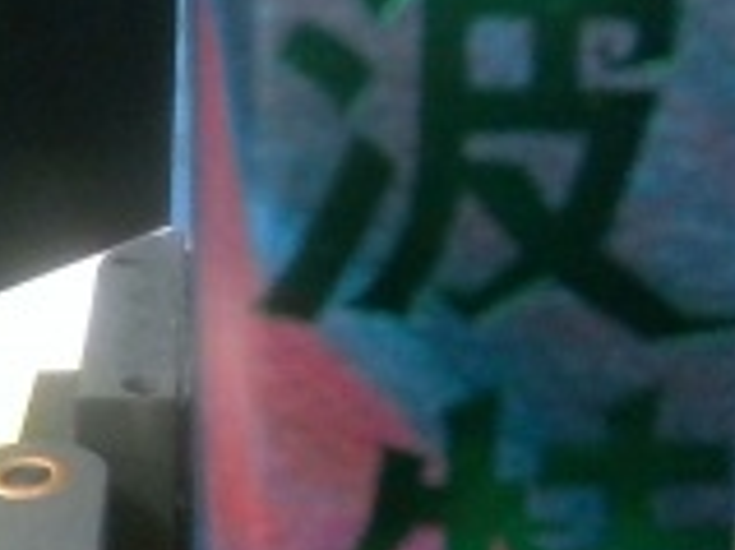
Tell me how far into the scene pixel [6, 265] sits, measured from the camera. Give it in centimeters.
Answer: 140.8 centimeters or so.
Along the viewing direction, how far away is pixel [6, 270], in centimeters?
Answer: It's 140.9 centimeters away.
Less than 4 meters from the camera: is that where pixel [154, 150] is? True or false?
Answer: True
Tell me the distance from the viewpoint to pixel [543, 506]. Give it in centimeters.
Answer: The camera is 4.7 centimeters from pixel [543, 506].
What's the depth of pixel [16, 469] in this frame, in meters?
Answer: Somewhere near 0.072 meters.
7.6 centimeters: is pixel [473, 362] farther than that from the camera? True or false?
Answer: False
